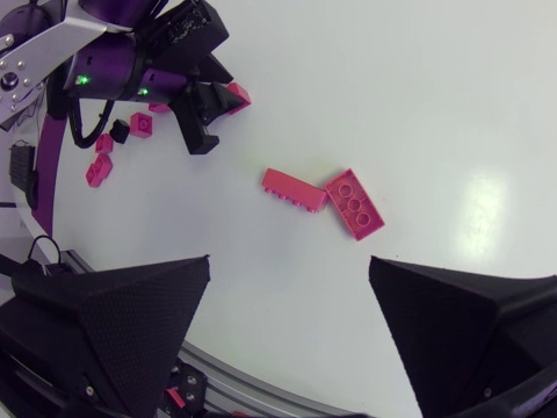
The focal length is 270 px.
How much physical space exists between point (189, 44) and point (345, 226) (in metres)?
0.219

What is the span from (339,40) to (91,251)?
55.6 cm

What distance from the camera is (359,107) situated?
10.06 inches

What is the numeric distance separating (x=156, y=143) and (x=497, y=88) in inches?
17.99

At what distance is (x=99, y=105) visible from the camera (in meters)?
0.426

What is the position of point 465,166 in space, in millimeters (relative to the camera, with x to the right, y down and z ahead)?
(190, -41, 217)

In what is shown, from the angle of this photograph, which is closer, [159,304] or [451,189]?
[159,304]

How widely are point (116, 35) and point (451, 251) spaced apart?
0.348 metres

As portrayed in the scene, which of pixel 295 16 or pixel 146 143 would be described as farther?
pixel 146 143

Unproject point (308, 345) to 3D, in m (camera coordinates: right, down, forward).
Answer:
(0.032, 0.159, 0.277)

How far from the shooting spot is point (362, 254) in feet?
0.843

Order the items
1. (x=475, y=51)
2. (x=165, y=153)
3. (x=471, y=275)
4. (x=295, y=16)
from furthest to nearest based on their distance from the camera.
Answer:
1. (x=165, y=153)
2. (x=295, y=16)
3. (x=475, y=51)
4. (x=471, y=275)

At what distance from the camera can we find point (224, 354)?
12.49 inches

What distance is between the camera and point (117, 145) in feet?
1.283

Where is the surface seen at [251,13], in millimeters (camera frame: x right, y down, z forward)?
(-43, -278, 301)

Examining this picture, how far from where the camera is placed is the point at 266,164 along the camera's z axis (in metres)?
0.292

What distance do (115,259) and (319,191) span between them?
0.374 meters

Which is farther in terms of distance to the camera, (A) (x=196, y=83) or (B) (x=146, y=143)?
(B) (x=146, y=143)

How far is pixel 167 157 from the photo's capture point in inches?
13.59

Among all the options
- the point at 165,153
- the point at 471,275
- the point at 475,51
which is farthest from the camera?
the point at 165,153

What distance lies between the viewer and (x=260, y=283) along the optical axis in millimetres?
297

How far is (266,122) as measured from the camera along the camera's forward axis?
29.2 centimetres

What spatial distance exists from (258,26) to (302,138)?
0.182m
